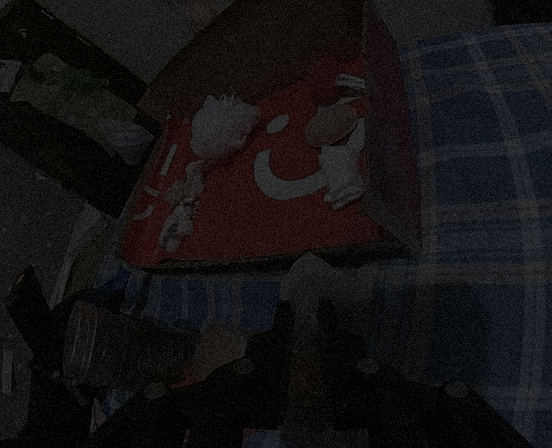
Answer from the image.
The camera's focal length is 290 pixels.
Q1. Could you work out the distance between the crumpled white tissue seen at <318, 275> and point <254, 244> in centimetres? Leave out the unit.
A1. 13.3

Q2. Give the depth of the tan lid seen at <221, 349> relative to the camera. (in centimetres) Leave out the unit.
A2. 12.1

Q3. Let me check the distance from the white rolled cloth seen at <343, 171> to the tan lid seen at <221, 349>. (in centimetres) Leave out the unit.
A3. 14.1

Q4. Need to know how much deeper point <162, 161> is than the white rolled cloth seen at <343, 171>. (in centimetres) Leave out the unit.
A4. 22.8

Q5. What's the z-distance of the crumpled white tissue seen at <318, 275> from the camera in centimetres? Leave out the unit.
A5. 12.9

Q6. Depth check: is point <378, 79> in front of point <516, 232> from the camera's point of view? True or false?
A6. False.

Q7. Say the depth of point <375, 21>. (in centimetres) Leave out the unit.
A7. 20.1

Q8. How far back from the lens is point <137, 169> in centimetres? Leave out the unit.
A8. 147.0

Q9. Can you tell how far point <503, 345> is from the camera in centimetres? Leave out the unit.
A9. 10.1

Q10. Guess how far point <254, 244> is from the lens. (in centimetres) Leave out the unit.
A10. 25.6

